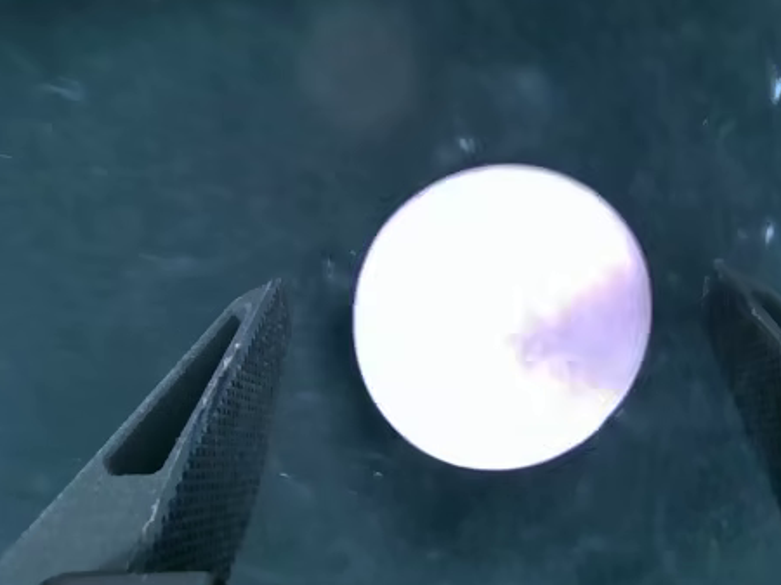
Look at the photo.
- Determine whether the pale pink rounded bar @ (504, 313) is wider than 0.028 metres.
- yes
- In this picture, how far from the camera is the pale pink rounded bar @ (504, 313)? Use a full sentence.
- The distance between the lens and the pale pink rounded bar @ (504, 313) is 0.11 metres.
